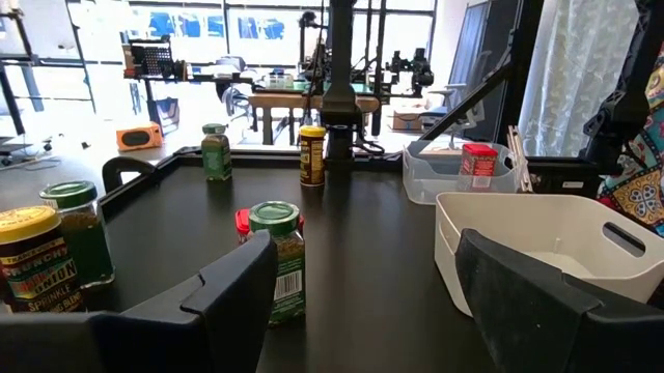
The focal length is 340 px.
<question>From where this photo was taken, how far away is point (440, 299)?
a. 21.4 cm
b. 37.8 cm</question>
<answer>b.</answer>
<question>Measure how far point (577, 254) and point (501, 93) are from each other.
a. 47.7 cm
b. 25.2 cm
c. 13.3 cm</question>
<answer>a.</answer>
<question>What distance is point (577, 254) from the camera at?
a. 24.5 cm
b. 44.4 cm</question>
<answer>b.</answer>
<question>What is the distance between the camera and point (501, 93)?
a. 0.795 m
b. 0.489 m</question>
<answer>a.</answer>
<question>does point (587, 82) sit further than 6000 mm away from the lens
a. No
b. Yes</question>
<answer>a.</answer>
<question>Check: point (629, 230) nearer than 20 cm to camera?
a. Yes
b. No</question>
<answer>b.</answer>
